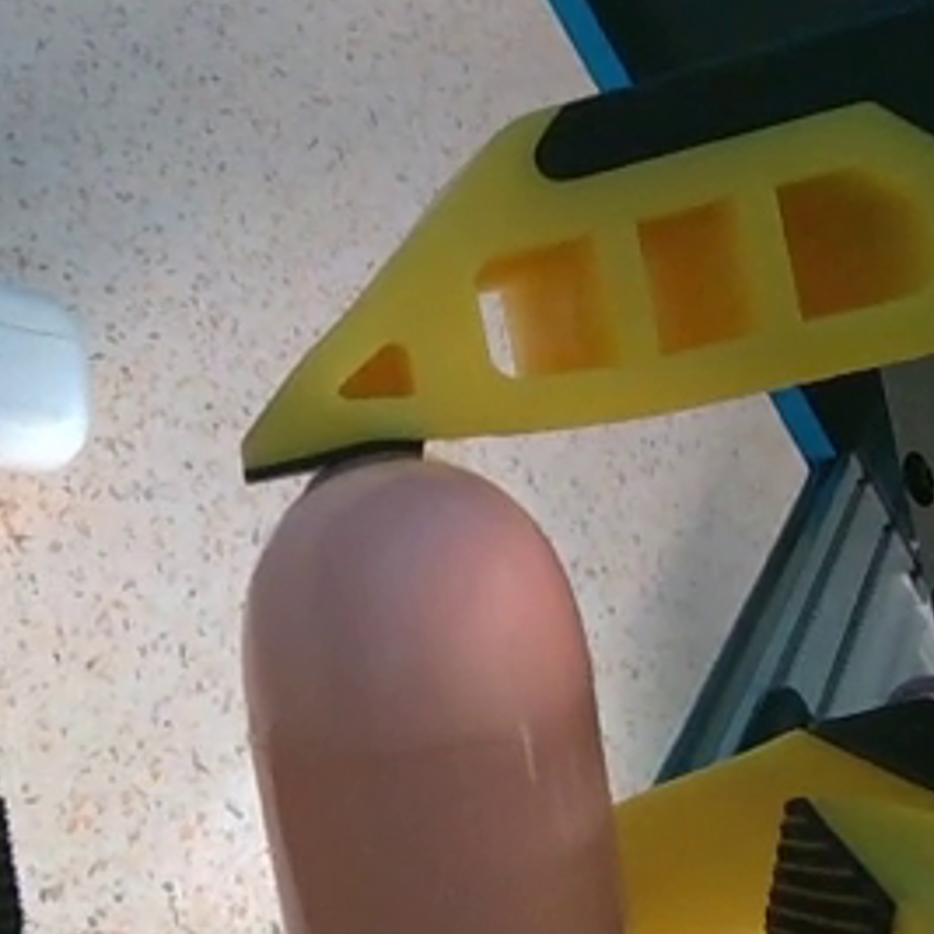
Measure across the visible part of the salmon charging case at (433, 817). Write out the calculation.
True span ≈ 2.5 cm
Edge pixels: (270, 842), (609, 792)
Span in the image = √((609 - 270)² + (842 - 792)²) = 343 px
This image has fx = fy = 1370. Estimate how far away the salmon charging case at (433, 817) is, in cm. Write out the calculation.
Distance = focal length · true span / span in the image = 1370 · 2.5 / 343 = 10.0 cm
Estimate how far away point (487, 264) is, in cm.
10.9
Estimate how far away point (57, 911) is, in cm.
28.5
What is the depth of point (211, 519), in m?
0.361
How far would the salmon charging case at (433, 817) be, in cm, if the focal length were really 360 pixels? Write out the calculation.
Distance = focal length · true span / span in the image = 360 · 2.5 / 343 = 2.6 cm
